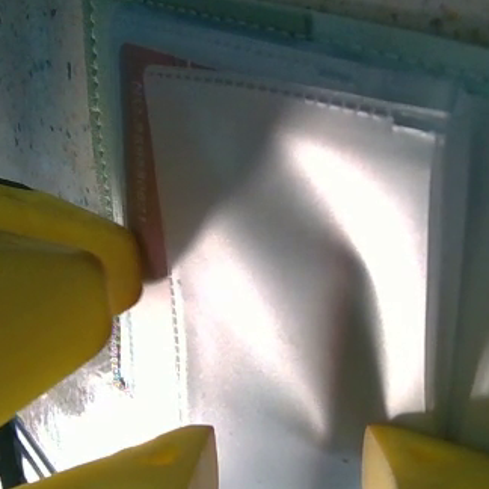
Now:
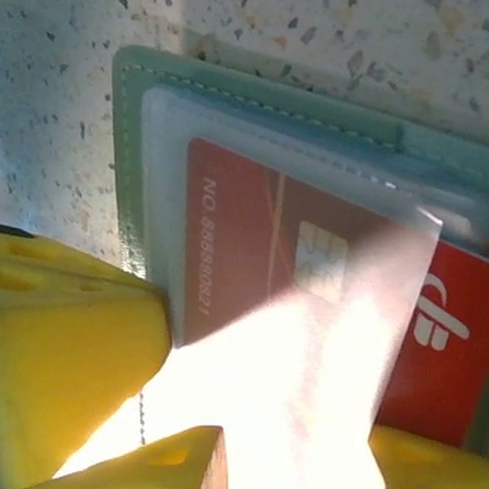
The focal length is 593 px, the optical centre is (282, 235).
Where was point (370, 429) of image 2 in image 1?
moved
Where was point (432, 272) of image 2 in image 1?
moved
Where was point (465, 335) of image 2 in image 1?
moved
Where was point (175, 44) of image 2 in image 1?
out of view
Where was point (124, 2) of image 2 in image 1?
out of view
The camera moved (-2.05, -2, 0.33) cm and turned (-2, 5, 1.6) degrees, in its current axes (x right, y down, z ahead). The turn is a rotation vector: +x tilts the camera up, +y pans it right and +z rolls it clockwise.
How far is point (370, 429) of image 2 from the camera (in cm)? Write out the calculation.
Match in image 1: it moved, so can't triangulate
Depth ≈ 8.8 cm
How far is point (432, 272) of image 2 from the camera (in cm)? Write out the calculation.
Match in image 1: it moved, so can't triangulate
Depth ≈ 7.3 cm
